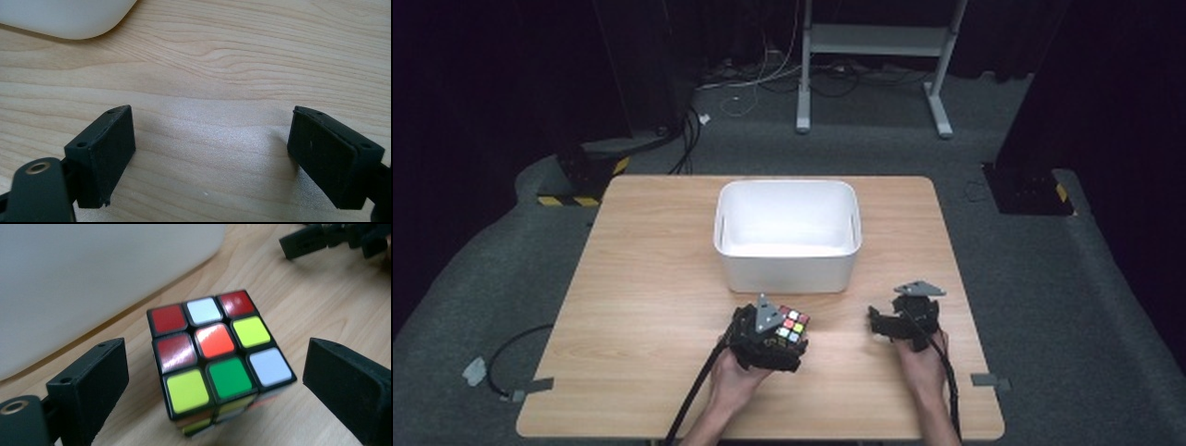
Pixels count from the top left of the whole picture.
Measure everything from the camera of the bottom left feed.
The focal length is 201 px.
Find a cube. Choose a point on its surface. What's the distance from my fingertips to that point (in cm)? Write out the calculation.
Where the fingertips would meet: at (212, 348), depth ≈ 11.4 cm
Cube: at (221, 358), depth ≈ 8.8 cm
Ahead = object depth - fingertip depth = 8.8 - 11.4 = -2.6 cm
Right of the fingertips ≈ 0.2 cm
Down from the fingertips ≈ 0.3 cm
Total distance = √(ahead² + right² + down²) = √((-2.6)² + 0.2² + 0.3²) = 2.6 cm
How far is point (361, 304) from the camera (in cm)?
18.1
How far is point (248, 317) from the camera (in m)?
0.099
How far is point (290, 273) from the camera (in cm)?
20.3
